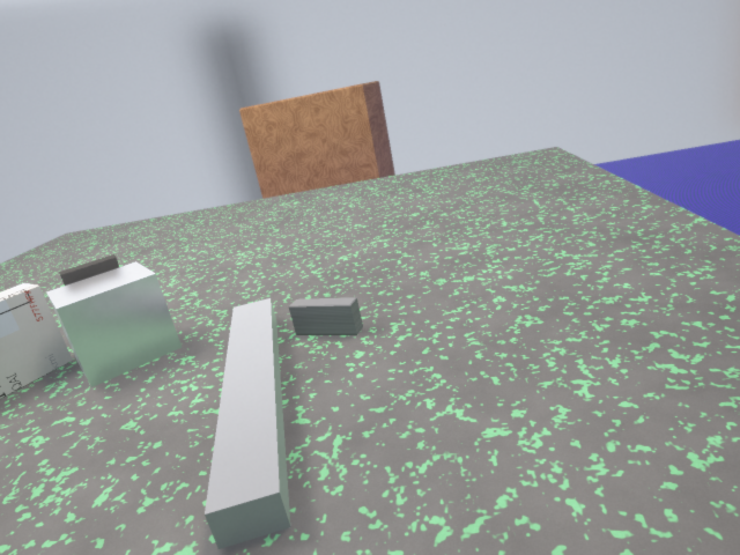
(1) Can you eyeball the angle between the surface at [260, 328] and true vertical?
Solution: 90°
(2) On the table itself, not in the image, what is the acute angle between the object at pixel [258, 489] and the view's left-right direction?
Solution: 78°
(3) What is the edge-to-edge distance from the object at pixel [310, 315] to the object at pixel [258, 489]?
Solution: 1.5 centimeters
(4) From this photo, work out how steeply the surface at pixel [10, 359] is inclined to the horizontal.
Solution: 90°
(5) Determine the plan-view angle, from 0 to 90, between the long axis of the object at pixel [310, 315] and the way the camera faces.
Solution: 66°
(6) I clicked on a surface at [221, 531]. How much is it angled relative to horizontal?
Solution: 90°
